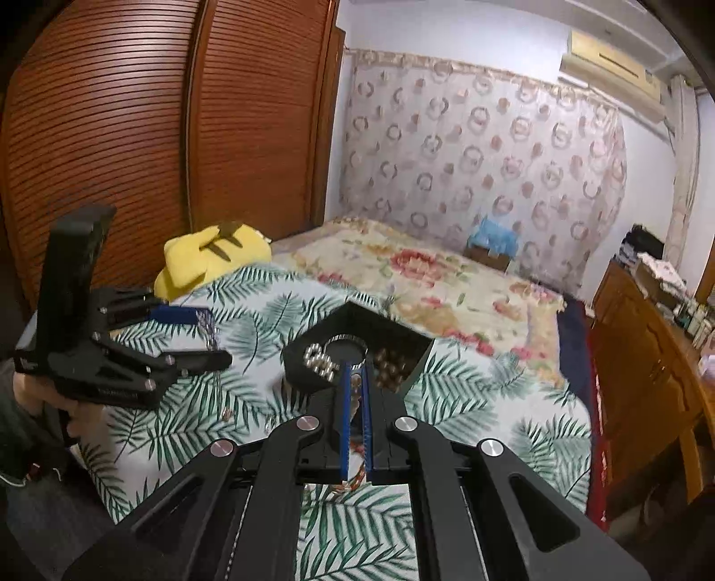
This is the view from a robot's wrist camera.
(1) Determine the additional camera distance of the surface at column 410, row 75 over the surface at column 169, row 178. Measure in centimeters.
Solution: approx. 84.8 cm
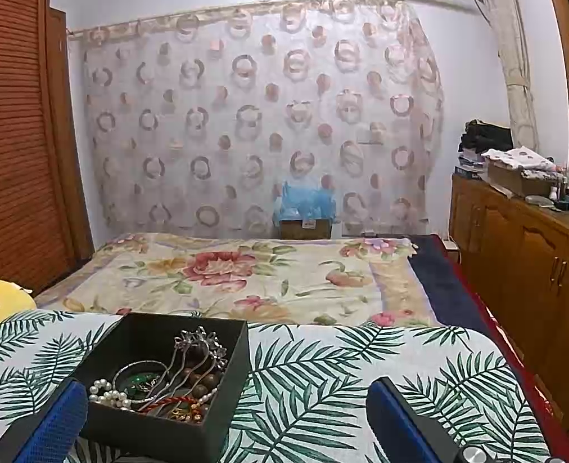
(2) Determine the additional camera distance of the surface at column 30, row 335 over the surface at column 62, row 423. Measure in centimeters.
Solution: approx. 28.8 cm
